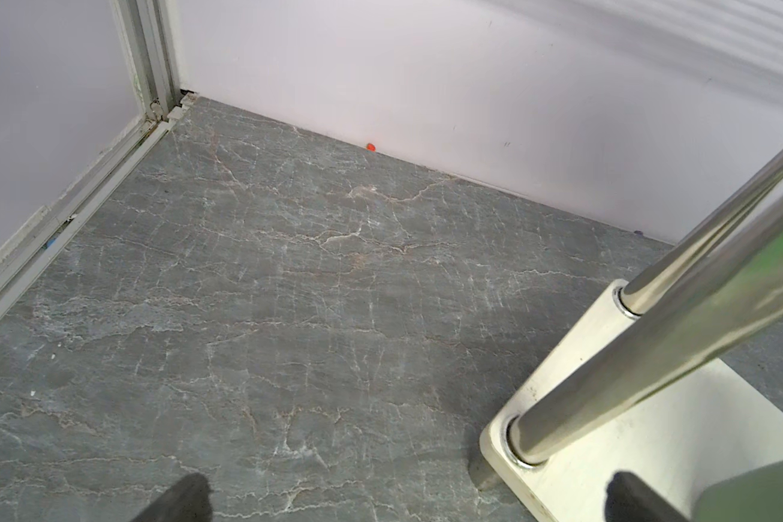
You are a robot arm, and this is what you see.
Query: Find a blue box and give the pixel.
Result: not in frame
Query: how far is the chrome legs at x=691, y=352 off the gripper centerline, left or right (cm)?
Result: 10.0 centimeters to the right
